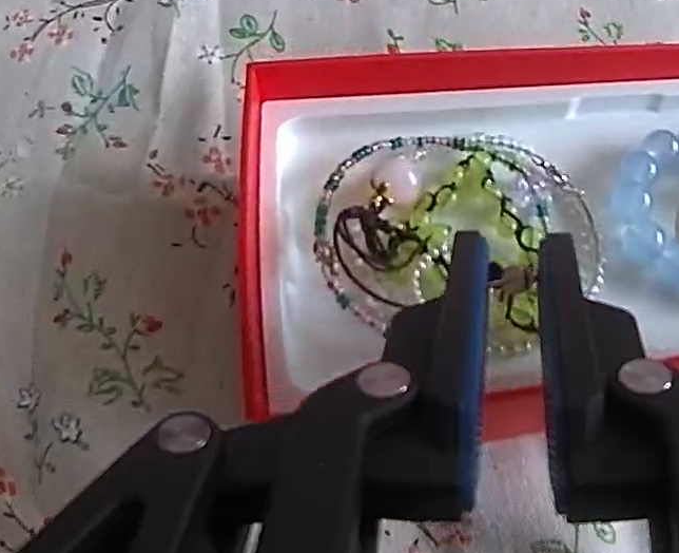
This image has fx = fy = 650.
Okay, how far behind the spot at column 257, row 501 does the red box at column 648, row 58 sit?
85 mm
How far does the camera sit from the spot at column 524, row 208?
162 mm
Please report the distance between the lens and the spot at column 321, row 441.
78 mm
I want the one farther from the camera, the spot at column 430, row 434 or the spot at column 204, row 111.
the spot at column 204, row 111
